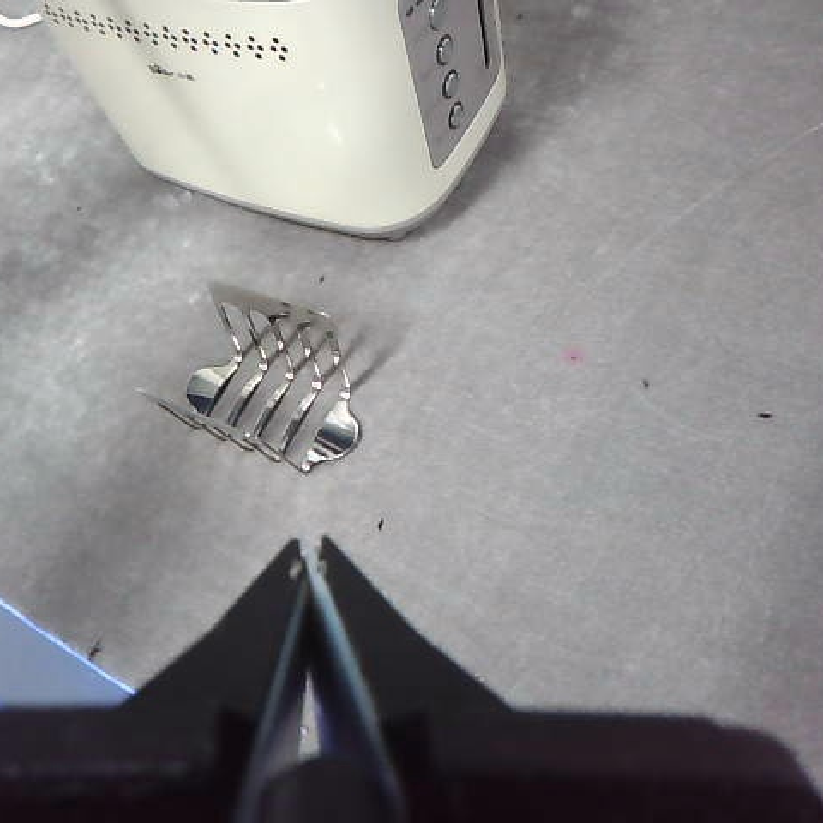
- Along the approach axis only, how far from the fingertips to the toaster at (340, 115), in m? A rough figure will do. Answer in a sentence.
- The approach depth from the fingertips to the toaster at (340, 115) is about 0.30 m.
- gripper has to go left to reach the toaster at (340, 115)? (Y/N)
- N.
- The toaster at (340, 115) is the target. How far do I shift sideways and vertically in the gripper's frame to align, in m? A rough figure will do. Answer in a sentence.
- The in-plane displacement from the gripper axis to the toaster at (340, 115) amounts to 0.01 m to the right and 0.07 m up.
